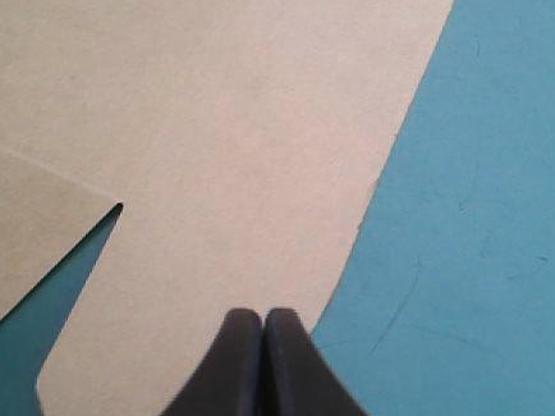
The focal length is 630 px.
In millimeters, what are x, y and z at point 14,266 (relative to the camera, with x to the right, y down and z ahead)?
(-111, 25, 266)

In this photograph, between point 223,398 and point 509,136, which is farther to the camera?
point 509,136

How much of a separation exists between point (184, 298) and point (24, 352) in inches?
2.66

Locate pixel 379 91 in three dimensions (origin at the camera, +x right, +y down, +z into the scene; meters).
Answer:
(0.049, -0.056, 0.307)

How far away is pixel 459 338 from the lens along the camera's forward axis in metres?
0.279

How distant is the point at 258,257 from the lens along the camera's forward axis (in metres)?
0.278

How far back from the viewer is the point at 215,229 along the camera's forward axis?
0.279m

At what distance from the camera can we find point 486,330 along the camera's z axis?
281mm

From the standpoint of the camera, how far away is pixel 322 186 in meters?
0.290

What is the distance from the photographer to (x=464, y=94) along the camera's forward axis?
0.312 meters

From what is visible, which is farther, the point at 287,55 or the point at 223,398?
the point at 287,55

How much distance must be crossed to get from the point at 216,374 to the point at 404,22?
265 mm

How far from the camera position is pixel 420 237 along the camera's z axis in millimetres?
289

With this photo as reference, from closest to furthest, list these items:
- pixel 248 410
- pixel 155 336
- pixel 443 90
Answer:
1. pixel 248 410
2. pixel 155 336
3. pixel 443 90

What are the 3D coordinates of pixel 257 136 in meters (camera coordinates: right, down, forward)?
(-0.009, -0.033, 0.293)

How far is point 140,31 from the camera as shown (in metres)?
0.301

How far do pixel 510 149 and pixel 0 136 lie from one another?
0.237 meters

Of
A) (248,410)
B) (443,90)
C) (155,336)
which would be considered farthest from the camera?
(443,90)

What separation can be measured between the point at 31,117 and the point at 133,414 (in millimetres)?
138

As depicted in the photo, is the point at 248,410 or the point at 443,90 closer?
the point at 248,410

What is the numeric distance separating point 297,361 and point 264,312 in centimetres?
17.6

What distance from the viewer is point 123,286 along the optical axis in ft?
0.881

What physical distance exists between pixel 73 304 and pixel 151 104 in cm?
9.7
